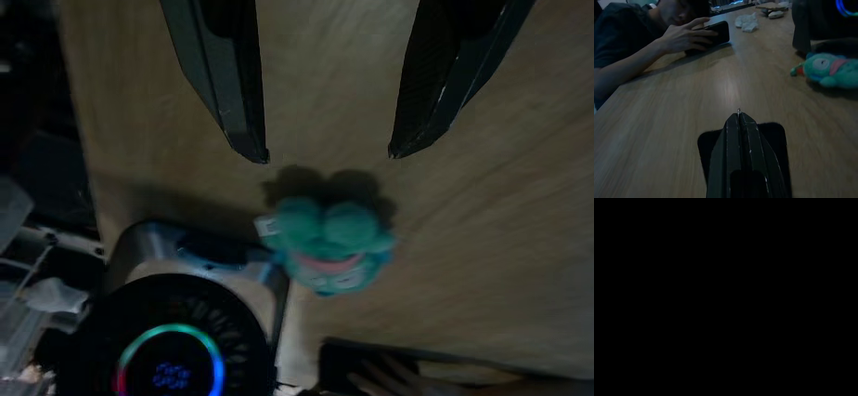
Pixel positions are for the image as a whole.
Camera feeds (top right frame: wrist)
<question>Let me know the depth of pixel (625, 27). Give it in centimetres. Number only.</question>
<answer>55</answer>
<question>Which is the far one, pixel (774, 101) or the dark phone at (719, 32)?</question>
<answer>dark phone at (719, 32)</answer>
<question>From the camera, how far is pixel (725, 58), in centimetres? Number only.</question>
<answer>45</answer>
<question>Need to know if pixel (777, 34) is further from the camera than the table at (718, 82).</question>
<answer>Yes</answer>
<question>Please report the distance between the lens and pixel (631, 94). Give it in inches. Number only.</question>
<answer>16</answer>
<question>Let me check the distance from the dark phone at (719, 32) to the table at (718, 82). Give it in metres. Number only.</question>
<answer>0.23</answer>
